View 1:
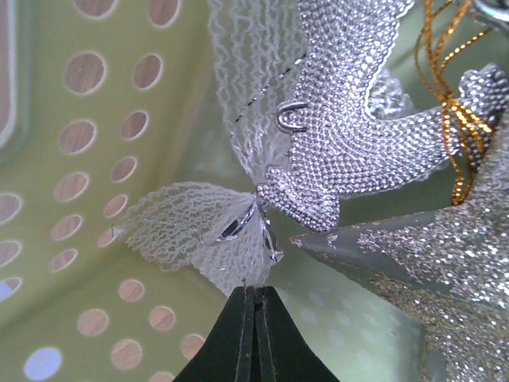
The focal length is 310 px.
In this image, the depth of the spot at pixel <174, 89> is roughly 3.1in.
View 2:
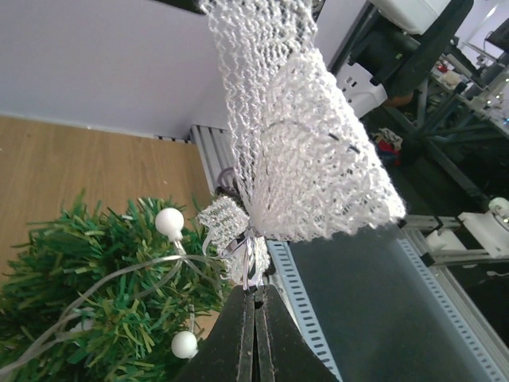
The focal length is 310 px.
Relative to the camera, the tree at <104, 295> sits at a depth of 6.1in.
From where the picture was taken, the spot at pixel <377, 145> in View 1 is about 2.7in away.
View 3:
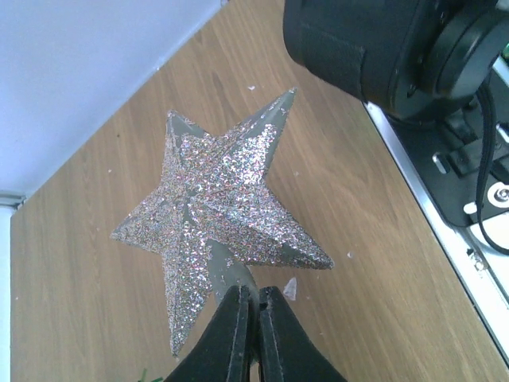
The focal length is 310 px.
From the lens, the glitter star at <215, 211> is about 4.2in away.
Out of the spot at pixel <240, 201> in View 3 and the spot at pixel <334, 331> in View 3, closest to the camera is the spot at pixel <240, 201> in View 3.
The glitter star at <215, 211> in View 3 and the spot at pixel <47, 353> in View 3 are 21.3in apart.
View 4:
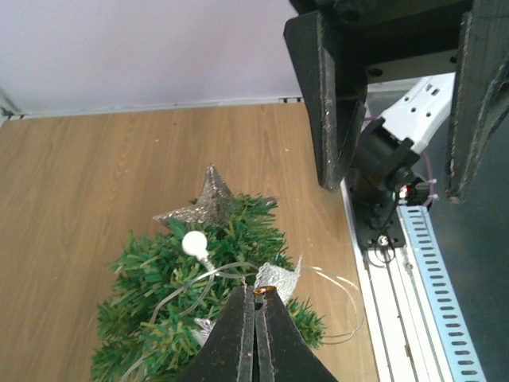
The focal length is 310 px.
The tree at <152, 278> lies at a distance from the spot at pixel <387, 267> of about 14.7in.
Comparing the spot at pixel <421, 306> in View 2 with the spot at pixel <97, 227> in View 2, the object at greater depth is the spot at pixel <421, 306> in View 2.
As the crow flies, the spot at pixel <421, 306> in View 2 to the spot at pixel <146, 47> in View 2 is 29.6in.
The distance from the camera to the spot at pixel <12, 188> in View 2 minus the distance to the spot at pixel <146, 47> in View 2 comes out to -5.4in.
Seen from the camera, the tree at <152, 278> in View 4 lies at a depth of 8.4in.
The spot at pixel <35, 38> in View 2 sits 20.7in from the camera.
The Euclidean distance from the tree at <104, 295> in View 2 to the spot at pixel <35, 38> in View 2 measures 22.4in.
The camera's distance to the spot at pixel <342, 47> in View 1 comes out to 2.6in.
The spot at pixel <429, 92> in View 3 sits 5.0in from the camera.
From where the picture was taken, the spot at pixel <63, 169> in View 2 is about 20.2in away.
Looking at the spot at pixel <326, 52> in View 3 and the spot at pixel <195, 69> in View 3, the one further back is the spot at pixel <195, 69> in View 3.
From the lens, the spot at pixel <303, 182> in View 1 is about 3.1in away.
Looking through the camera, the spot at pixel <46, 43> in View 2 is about 21.0in away.
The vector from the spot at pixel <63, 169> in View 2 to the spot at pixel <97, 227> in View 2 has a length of 15.8in.
